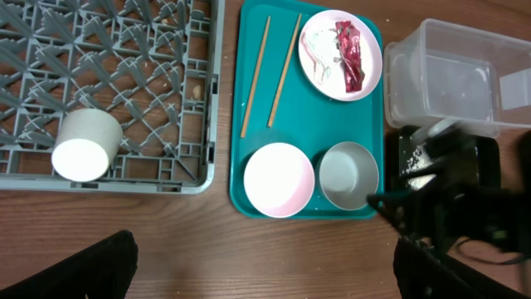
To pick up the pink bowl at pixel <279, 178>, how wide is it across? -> 11.8 cm
